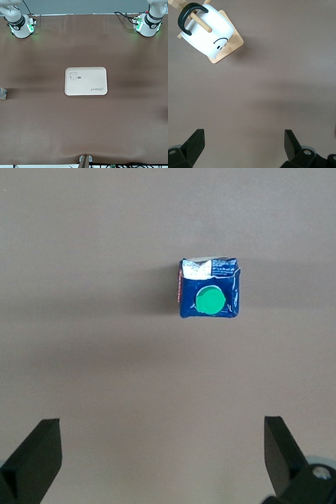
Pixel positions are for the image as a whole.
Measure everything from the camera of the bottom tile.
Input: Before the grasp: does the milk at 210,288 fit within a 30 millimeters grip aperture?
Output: No.
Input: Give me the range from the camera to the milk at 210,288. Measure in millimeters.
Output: 393
